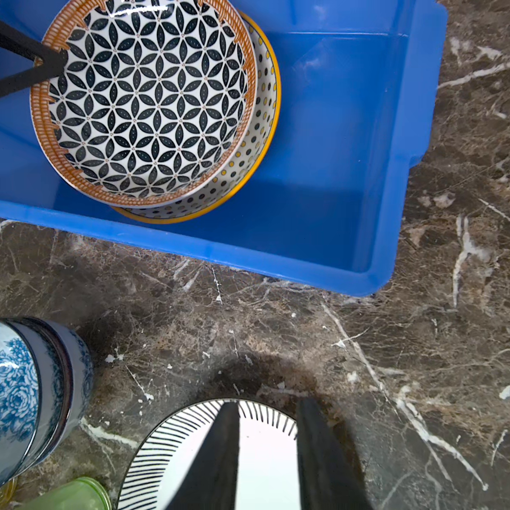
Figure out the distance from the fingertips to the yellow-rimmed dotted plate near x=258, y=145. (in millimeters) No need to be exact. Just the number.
196
